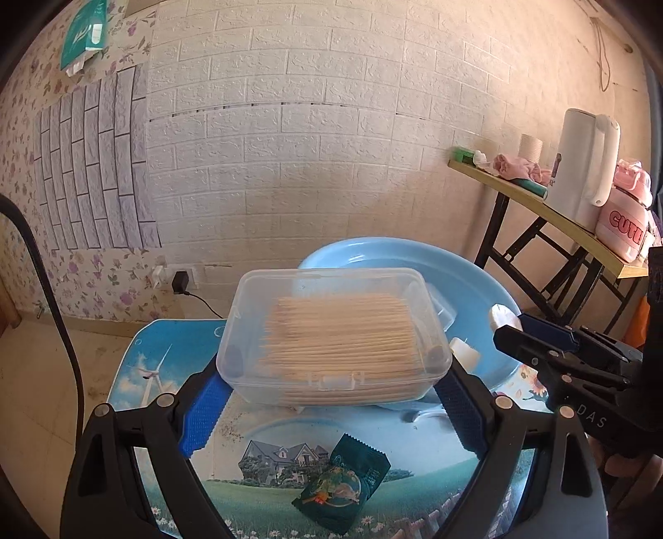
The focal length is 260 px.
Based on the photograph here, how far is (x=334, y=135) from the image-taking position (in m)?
0.582

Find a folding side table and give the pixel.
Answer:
(551, 216)

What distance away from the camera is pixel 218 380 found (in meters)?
0.087

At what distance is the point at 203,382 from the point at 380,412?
200 mm

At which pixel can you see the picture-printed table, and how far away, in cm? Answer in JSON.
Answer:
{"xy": [265, 489], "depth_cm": 15.1}

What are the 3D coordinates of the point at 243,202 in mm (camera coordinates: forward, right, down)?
(649, -248, -204)

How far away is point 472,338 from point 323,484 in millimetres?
238

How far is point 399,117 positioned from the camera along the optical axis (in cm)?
56.7

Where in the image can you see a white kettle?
(584, 166)

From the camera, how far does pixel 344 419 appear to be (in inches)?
8.66

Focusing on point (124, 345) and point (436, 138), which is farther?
point (124, 345)

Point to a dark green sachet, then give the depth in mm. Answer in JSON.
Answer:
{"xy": [342, 483], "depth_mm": 155}

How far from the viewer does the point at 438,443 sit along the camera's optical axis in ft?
0.640

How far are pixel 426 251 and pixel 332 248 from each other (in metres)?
0.136

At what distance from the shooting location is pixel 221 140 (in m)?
0.540

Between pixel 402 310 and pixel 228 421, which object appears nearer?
pixel 402 310

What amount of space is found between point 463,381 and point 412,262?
284 mm

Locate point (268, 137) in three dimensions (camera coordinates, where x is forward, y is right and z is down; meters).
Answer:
(0.560, -0.163, -0.353)

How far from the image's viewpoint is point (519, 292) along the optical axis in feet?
3.458

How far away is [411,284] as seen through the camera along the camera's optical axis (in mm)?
123

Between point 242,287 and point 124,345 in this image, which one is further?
point 124,345
